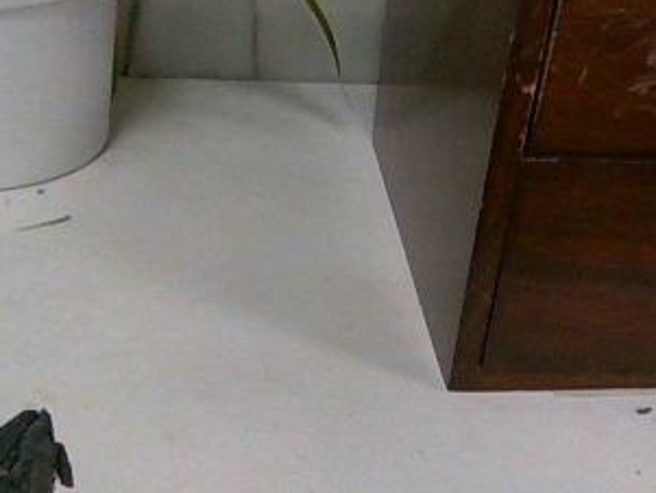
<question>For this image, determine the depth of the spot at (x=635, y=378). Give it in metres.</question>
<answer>0.388 metres</answer>
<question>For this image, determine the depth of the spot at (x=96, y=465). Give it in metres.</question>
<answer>0.338 metres</answer>
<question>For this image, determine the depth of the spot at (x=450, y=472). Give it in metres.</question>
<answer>0.345 metres</answer>
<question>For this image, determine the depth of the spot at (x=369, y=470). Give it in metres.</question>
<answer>0.344 metres</answer>
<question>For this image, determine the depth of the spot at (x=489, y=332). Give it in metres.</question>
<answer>0.365 metres</answer>
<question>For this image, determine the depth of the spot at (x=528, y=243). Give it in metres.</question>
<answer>0.340 metres</answer>
